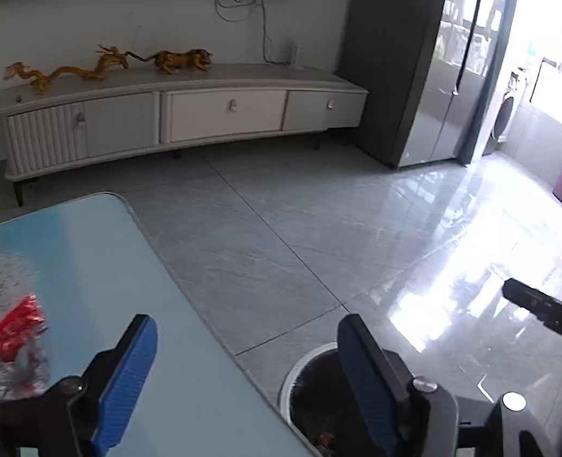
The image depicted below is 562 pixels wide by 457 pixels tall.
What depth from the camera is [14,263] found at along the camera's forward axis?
0.278 metres

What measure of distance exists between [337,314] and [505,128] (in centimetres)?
316.7

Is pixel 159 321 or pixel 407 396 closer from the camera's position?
pixel 407 396

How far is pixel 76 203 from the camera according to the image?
14.82 inches

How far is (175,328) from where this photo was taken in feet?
0.909

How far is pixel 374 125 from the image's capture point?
182.1cm

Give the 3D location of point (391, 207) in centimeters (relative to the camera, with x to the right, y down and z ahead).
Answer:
(52.2, -9.6, 149.5)

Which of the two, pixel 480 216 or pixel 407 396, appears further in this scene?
pixel 480 216

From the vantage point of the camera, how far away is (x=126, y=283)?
11.89 inches

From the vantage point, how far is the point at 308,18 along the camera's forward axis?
62.35 inches

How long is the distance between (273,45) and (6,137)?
135.9cm

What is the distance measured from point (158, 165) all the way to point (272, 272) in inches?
29.47

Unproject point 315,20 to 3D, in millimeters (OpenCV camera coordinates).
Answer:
(226, -1187, 1622)

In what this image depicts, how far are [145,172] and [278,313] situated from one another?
0.848 metres

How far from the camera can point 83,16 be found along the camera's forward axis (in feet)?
3.076

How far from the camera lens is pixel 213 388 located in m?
0.241

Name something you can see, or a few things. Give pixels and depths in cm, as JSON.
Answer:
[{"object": "glossy landscape-print table", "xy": [166, 408], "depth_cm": 21.7}]

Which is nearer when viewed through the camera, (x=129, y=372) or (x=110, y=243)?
(x=129, y=372)
